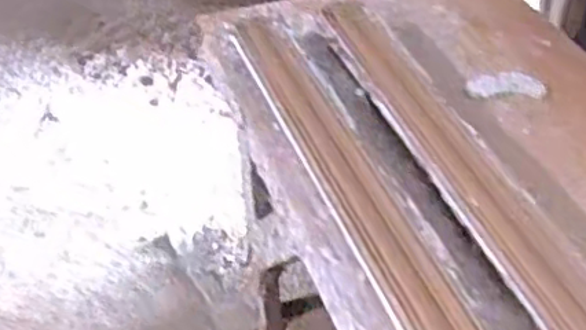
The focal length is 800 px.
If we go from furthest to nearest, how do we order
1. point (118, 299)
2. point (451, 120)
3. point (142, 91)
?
point (142, 91), point (118, 299), point (451, 120)

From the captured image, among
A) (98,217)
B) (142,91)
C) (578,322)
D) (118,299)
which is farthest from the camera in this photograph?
(142,91)

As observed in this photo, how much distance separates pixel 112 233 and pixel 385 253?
54.92 inches

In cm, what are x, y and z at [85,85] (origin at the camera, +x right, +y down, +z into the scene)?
(-70.1, -26.7, 272.8)

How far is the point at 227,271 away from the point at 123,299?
0.28m

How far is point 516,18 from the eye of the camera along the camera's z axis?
1489 millimetres

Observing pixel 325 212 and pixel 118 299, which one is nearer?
pixel 325 212

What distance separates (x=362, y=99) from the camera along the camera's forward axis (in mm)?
1238

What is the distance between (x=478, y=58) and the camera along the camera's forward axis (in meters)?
1.38

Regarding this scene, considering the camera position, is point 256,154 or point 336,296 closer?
point 336,296

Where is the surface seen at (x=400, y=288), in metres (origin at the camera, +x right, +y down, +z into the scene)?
(0.126, 0.144, 0.935)

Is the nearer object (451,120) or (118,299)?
(451,120)

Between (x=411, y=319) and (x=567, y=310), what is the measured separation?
0.578 feet

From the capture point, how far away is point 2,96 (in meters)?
2.70

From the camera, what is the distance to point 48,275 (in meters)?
2.07

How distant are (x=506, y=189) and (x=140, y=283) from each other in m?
1.25

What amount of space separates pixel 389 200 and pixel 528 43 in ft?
1.90

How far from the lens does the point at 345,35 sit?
1346mm

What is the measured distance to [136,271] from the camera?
2098 millimetres

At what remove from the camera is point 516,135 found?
3.998 feet

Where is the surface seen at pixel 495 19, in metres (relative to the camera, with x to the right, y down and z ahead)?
(0.371, -0.265, 1.478)

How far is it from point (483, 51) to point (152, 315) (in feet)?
3.49

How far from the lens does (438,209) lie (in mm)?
1063
